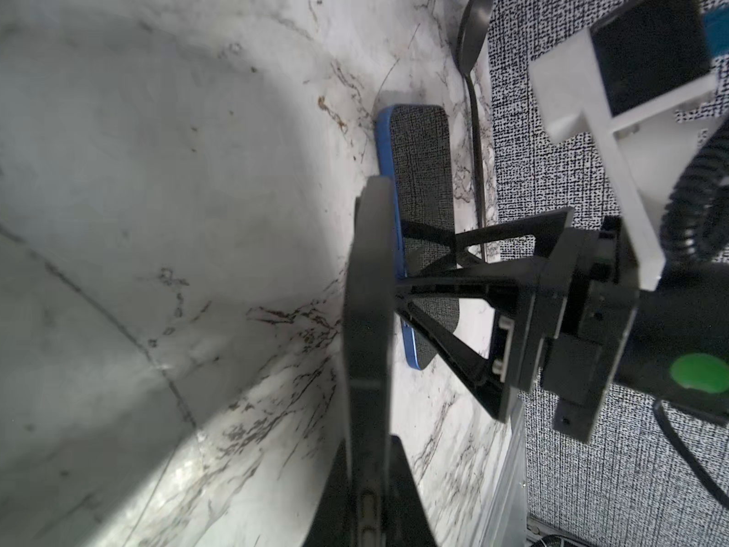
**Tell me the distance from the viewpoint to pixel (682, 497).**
roughly 41.0 centimetres

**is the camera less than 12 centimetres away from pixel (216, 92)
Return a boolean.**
true

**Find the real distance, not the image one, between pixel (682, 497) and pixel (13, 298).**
roughly 67.6 centimetres

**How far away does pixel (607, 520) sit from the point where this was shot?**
roughly 49.4 centimetres

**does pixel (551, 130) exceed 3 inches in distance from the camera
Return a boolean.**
true

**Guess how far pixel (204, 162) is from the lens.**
roughly 9.3 centimetres

